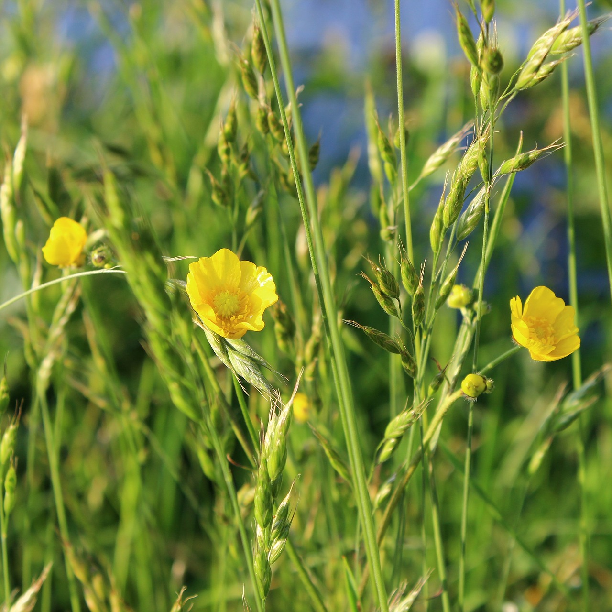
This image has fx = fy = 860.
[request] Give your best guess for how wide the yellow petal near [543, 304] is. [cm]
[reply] Roughly 1.2 centimetres
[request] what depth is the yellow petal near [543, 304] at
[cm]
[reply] Roughly 26.5 centimetres
